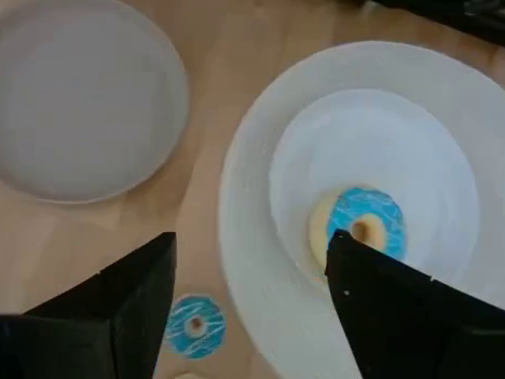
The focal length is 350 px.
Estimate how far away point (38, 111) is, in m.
0.30
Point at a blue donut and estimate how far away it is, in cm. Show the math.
Location: (195, 308)
Edge pixels: (173, 348), (216, 305)
Span in pixels = √((216 − 173)² + (348 − 305)²) = 61 px
Actual span ≈ 4.6 cm
Distance from the camera = focal length × actual span / span in pixels = 350 × 4.6 / 61 = 26.4 cm
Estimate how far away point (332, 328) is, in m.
0.29
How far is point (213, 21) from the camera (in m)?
0.35
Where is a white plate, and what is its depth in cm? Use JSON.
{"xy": [73, 88], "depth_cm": 30.8}
